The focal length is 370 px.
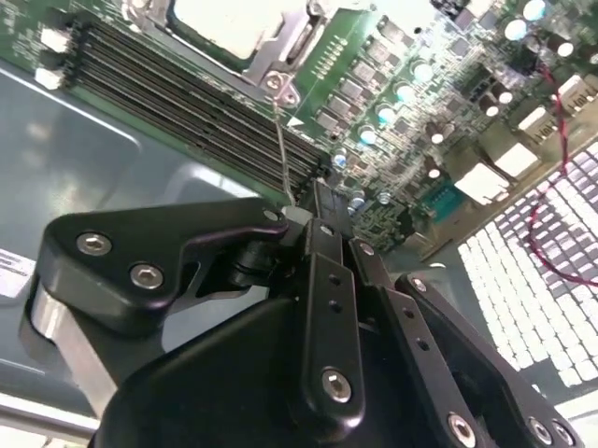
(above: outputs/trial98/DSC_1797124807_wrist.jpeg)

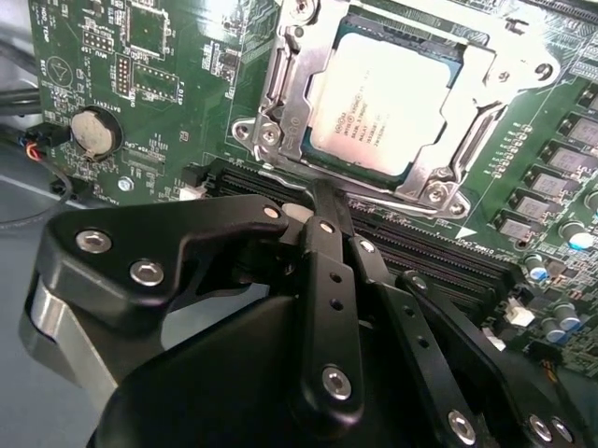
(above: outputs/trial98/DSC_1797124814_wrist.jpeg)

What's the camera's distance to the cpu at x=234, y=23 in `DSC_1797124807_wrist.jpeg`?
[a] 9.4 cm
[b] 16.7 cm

[b] 16.7 cm

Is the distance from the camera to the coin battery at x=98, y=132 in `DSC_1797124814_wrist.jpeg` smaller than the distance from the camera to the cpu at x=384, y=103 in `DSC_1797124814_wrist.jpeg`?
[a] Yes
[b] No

[b] No

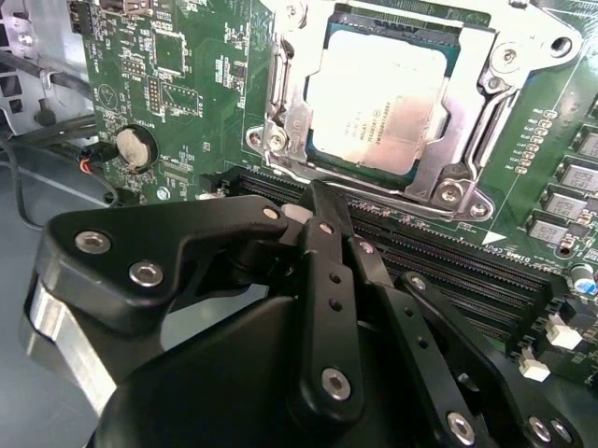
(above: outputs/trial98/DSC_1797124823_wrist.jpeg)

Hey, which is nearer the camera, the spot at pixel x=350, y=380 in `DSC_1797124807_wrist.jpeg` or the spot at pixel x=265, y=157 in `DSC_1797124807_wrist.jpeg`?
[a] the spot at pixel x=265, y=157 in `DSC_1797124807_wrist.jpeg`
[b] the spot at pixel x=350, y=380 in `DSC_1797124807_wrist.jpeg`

[b] the spot at pixel x=350, y=380 in `DSC_1797124807_wrist.jpeg`

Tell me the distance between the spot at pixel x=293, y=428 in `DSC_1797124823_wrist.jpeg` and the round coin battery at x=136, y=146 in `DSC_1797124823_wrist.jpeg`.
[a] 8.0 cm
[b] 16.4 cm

[b] 16.4 cm

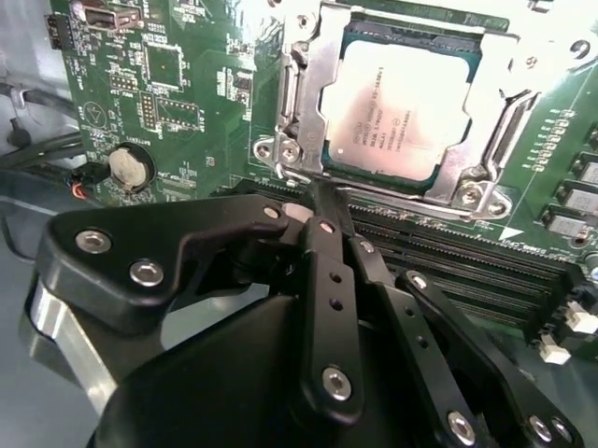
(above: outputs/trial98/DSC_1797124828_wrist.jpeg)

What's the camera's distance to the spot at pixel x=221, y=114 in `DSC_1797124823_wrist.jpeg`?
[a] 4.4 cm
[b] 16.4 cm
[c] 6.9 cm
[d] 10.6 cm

[b] 16.4 cm

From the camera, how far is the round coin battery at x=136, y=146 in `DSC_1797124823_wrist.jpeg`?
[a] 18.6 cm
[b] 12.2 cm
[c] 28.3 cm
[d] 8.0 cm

[a] 18.6 cm

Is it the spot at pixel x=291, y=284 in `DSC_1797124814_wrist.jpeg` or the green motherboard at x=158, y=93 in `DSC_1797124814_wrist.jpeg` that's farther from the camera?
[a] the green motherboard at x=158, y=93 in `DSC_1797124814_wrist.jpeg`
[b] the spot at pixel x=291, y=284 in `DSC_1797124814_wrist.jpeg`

[a] the green motherboard at x=158, y=93 in `DSC_1797124814_wrist.jpeg`

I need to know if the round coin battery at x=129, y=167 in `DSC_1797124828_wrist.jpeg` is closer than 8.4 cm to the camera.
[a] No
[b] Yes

[a] No

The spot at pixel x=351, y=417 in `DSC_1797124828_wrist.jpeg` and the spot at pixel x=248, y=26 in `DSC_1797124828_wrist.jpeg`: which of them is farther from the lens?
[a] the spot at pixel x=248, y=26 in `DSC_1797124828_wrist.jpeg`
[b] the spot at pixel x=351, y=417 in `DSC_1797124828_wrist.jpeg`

[a] the spot at pixel x=248, y=26 in `DSC_1797124828_wrist.jpeg`

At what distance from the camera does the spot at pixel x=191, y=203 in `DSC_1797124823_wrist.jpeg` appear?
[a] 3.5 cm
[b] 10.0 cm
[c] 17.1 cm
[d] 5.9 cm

[b] 10.0 cm

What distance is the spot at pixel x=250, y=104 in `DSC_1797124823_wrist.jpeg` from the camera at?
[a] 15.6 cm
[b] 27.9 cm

[a] 15.6 cm

